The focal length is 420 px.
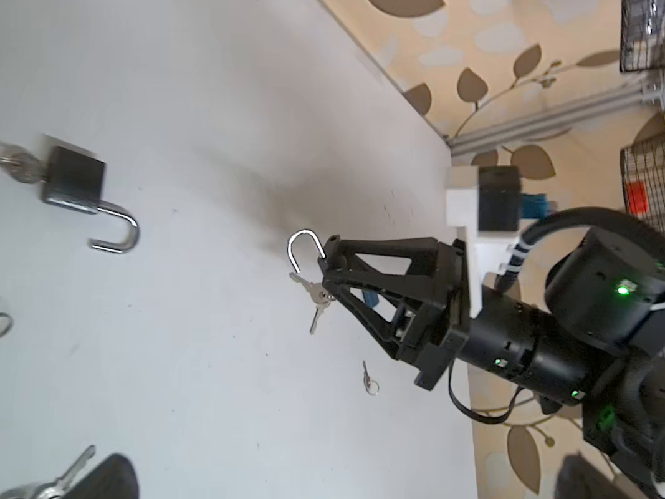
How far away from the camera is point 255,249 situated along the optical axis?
1.259 feet

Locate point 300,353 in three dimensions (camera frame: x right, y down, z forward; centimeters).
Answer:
(-3.0, 9.5, 41.5)

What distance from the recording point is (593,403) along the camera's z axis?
0.290m

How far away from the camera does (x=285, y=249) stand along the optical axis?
418 mm

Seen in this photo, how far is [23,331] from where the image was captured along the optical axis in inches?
9.17

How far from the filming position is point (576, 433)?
752 mm

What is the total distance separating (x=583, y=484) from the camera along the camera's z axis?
81 mm

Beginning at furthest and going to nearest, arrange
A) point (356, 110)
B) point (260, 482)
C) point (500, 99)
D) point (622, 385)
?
point (500, 99), point (356, 110), point (260, 482), point (622, 385)

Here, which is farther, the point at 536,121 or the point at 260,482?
the point at 536,121

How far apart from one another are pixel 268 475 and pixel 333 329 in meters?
0.153

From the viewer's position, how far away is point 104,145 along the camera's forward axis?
0.282 m

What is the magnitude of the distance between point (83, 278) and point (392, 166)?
1.587 ft

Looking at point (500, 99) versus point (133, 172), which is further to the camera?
point (500, 99)

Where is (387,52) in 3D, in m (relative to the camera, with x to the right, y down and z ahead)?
(0.093, -0.305, 0.676)

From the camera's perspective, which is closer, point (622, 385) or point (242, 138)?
point (622, 385)

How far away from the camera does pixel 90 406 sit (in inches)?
10.08

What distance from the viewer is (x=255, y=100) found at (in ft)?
1.347

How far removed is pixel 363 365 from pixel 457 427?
0.329 meters

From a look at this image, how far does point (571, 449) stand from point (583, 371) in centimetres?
59.5

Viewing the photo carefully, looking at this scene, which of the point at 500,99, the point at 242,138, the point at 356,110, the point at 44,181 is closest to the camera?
the point at 44,181

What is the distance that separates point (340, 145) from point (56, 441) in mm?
404

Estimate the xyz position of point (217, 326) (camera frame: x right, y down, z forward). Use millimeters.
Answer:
(-91, 57, 338)

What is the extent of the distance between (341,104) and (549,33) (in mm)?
369
